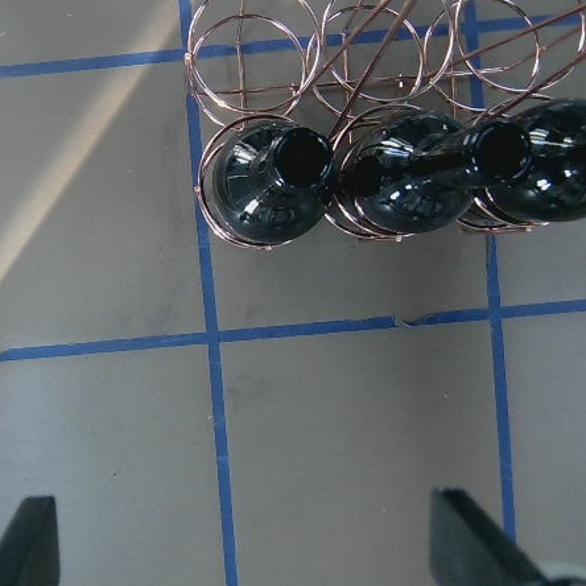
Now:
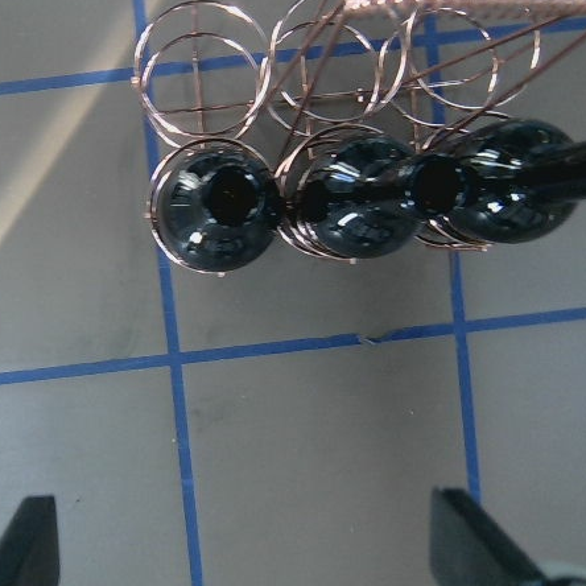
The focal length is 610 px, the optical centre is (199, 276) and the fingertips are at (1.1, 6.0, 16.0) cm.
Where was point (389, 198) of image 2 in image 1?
[449, 168]
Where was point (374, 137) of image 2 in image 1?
[424, 114]
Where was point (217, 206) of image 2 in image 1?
[286, 168]
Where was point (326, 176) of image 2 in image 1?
[378, 151]
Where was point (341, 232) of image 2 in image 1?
[392, 206]
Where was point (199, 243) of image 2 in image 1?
[254, 213]
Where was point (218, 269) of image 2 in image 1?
[266, 242]
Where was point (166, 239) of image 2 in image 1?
[217, 211]
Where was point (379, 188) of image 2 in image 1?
[433, 160]
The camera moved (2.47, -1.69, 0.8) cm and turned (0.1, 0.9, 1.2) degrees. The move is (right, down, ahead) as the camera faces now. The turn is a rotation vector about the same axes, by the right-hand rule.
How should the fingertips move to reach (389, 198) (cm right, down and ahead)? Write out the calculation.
Match in image 1: (449, 168)
Lens distortion: small
Corrected for the turn = (449, 168) rotated by (-0.1, -0.9, -1.2) degrees = (436, 165)
Parallax in x = 436 - 389 = 47 px
Pixels from centre = 436 - 199 = 237 px
Depth = (focal length · move right - pixels from centre · move ahead) / parallax = (610 · 2.47 - 237 · 0.8) / 47 = (1506.7 - 189.6) / 47 = 1317.1 / 47 = 28.0 cm
Right of the camera = (x - centre x) · depth / focal length = (389 - 199) · 28.0 / 610 = 8.7 cm
Down from the camera = (y - centre y) · depth / focal length = (198 - 276) · 28.0 / 610 = -3.6 cm
From the fingertips = (right, down, depth) - fingertips = (8.7, -3.6, 28.0) - (1.1, 6.0, 16.0) = (7.6, -9.6, 12.0) cm
If I closed now, would that point be between the fingertips? no
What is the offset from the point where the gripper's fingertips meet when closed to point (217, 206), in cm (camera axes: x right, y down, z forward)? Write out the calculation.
Match in image 1: (286, 168)
Lens distortion: small
Corrected for the turn = (286, 168) rotated by (-0.1, -0.9, -1.2) degrees = (274, 168)
Parallax in x = 274 - 217 = 57 px
Pixels from centre = 274 - 199 = 75 px
Depth = (focal length · move right - pixels from centre · move ahead) / parallax = (610 · 2.47 - 75 · 0.8) / 57 = (1506.7 - 60) / 57 = 1446.7 / 57 = 25.4 cm
Right of the camera = (x - centre x) · depth / focal length = (217 - 199) · 25.4 / 610 = 0.7 cm
Down from the camera = (y - centre y) · depth / focal length = (206 - 276) · 25.4 / 610 = -2.9 cm
From the fingertips = (right, down, depth) - fingertips = (0.7, -2.9, 25.4) - (1.1, 6.0, 16.0) = (-0.4, -8.9, 9.4) cm
If I closed now, would that point be between the fingertips? no
